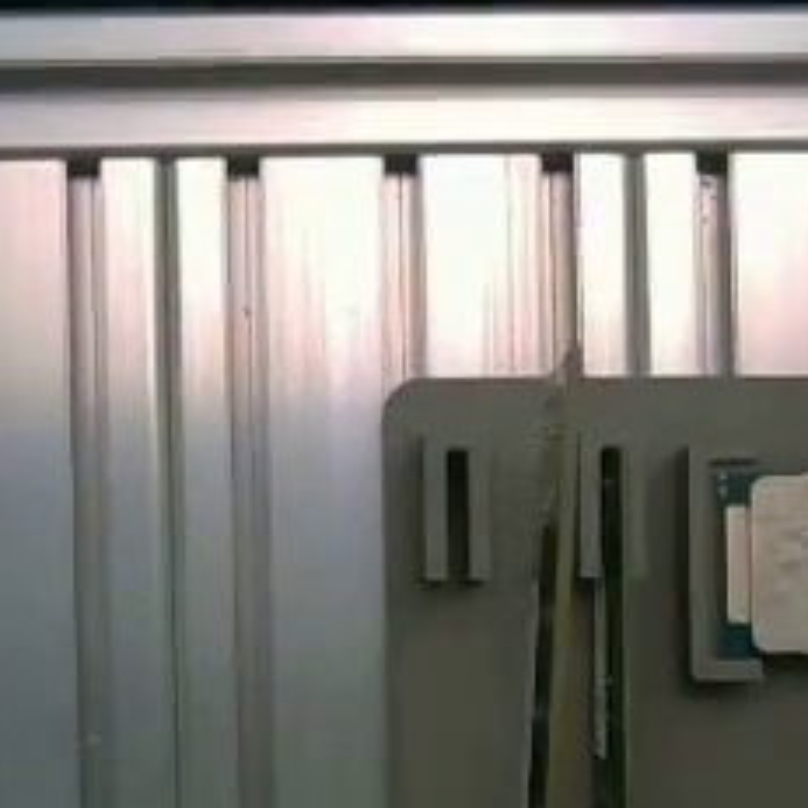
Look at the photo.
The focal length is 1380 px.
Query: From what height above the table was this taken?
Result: The lens's height over the table is 0.350 meters.
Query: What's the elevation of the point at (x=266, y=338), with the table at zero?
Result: The point at (x=266, y=338) is 0.000 meters above the table.
